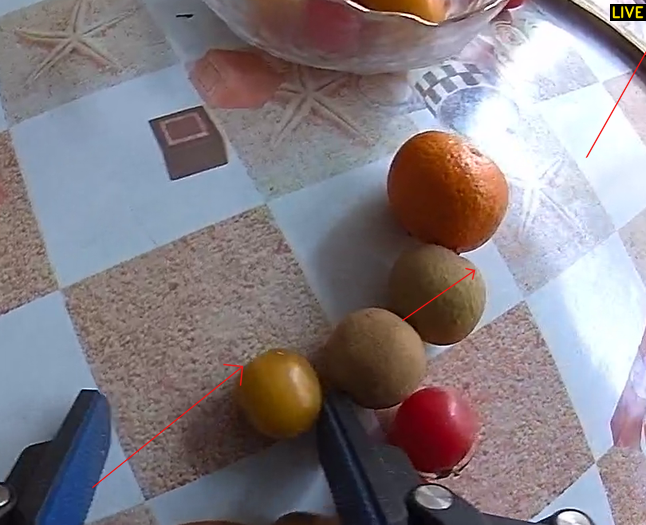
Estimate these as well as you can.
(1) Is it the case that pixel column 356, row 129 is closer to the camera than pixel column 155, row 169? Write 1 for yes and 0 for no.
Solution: 0
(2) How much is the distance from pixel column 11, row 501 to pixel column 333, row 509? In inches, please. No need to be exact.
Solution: 3
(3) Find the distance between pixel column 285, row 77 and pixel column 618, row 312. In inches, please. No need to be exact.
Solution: 6
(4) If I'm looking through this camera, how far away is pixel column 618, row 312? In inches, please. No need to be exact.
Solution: 7
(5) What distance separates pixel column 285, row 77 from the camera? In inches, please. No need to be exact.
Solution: 7
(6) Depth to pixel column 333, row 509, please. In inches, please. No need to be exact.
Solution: 5
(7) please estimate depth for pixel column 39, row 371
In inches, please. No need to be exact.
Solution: 4
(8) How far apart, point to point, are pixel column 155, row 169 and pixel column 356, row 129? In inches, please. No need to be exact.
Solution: 3
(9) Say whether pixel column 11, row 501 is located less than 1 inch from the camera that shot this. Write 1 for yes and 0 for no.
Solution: 0
